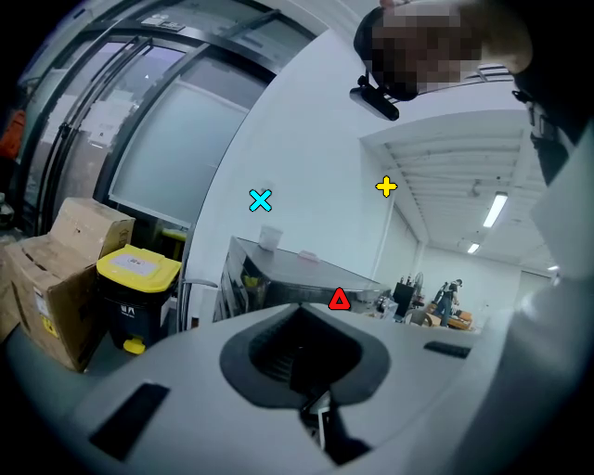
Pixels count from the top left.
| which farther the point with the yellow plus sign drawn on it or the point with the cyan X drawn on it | point with the yellow plus sign drawn on it |
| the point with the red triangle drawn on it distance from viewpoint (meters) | 0.28 |
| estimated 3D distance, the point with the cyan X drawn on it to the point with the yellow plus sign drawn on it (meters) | 2.01 |
